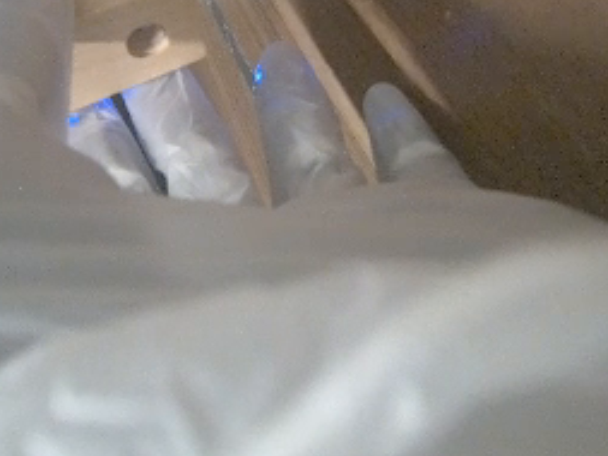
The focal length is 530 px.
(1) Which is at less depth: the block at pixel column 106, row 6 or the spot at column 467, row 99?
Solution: block at pixel column 106, row 6
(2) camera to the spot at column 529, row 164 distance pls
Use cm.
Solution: 14.9
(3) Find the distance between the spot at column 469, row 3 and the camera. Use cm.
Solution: 14.9
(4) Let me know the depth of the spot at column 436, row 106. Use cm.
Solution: 17.7
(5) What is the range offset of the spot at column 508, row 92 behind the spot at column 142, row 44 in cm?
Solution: 2.3
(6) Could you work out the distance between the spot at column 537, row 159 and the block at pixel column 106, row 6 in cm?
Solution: 11.2
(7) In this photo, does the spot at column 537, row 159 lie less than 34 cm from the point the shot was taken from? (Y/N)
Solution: Y.
